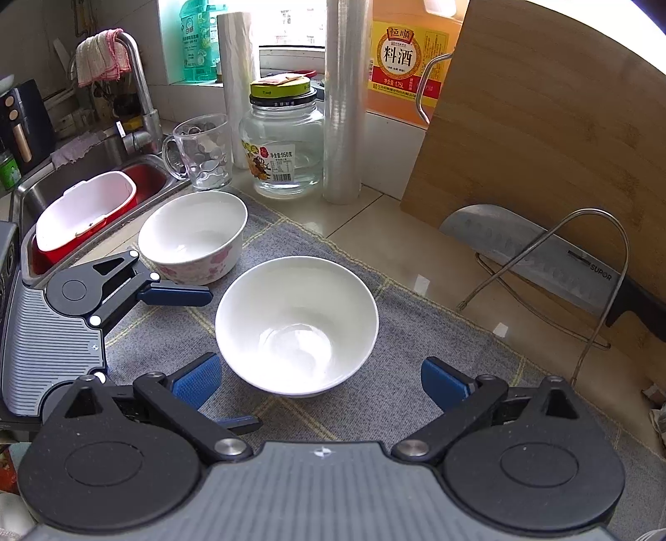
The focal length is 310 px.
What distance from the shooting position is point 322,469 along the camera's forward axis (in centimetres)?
4.7

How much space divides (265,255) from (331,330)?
11.9 cm

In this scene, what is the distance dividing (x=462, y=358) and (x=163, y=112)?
2.785 feet

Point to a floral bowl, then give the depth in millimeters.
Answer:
(194, 235), 310 millimeters

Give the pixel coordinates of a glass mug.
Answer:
(204, 152)

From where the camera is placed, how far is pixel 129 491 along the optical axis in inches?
1.36

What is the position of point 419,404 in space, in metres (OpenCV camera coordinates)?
(0.073, 0.089, 0.211)

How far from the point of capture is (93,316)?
145 millimetres

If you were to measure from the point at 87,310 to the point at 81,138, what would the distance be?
93.2 centimetres

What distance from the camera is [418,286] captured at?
0.948 feet

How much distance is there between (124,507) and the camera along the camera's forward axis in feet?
0.101

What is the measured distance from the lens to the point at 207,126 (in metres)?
0.380

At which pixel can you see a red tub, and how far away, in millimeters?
(88,212), 464 millimeters

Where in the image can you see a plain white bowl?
(296, 323)

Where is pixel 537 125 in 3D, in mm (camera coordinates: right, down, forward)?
(172, -128, 179)

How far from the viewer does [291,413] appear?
0.686ft

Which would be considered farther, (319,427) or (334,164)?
(334,164)

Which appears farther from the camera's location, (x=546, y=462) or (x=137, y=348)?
(x=137, y=348)

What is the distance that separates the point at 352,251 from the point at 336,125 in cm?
14.3

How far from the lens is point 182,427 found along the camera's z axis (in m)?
0.060

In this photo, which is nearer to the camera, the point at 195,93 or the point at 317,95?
the point at 317,95
